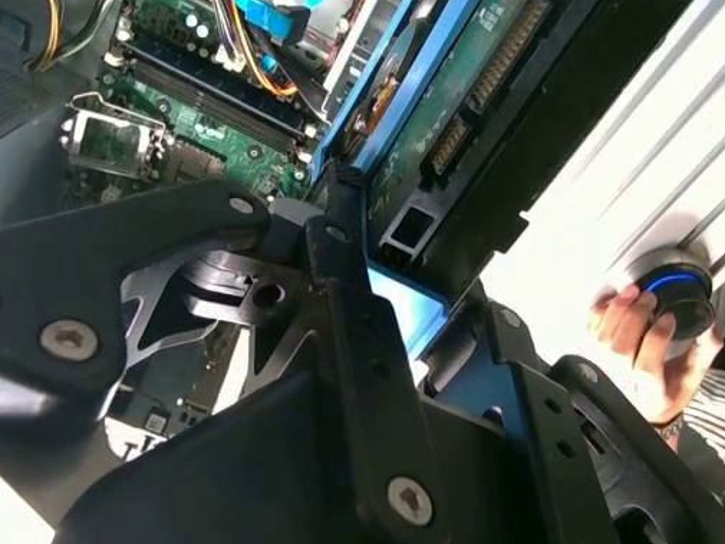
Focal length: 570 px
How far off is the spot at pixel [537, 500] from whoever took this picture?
75 mm
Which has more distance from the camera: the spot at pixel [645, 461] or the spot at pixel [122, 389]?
the spot at pixel [122, 389]
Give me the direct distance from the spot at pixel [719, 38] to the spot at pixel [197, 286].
431 mm
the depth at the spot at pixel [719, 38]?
390 mm
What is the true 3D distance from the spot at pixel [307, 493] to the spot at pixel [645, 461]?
65 mm
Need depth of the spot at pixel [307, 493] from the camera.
68 mm
